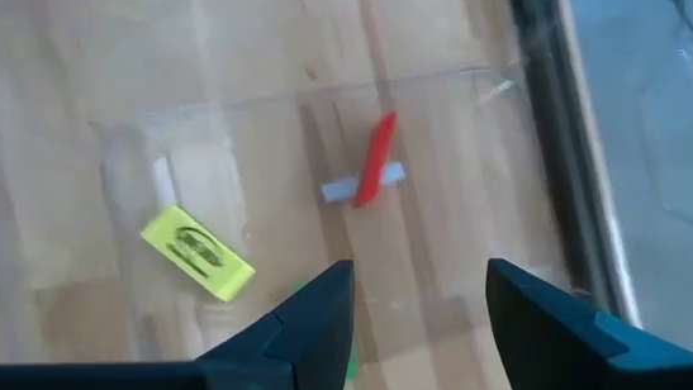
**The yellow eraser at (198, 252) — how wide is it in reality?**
2.1 cm

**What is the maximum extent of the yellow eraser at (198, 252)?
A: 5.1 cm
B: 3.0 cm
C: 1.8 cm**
A

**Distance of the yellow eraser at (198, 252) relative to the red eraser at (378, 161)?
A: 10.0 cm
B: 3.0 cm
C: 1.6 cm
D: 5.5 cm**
A

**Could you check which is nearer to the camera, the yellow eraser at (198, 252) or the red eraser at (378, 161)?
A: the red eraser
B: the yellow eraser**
B

